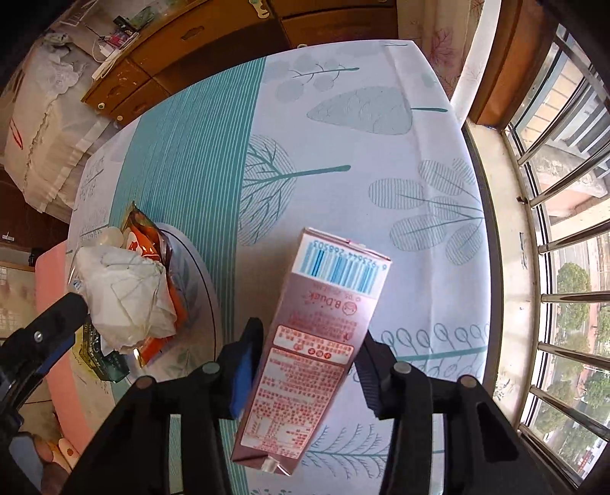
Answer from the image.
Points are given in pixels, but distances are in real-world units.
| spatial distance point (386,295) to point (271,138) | 6.0 inches |
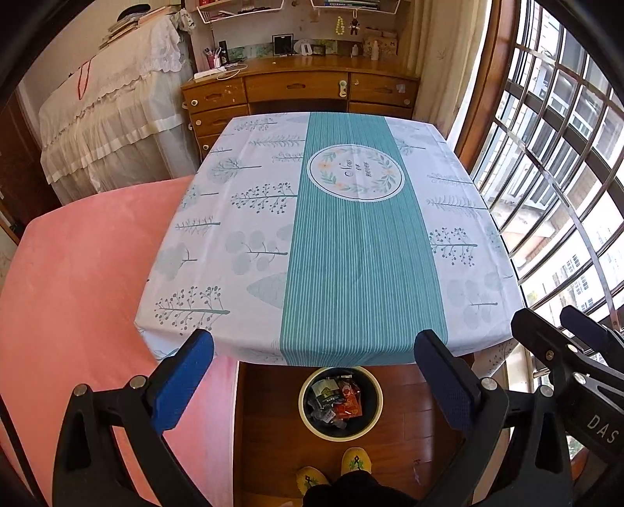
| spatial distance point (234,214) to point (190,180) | 16.0 inches |
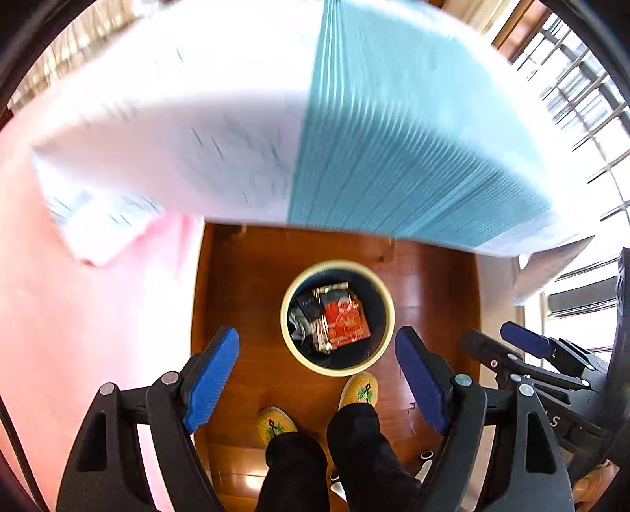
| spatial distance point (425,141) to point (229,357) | 5.8 inches |
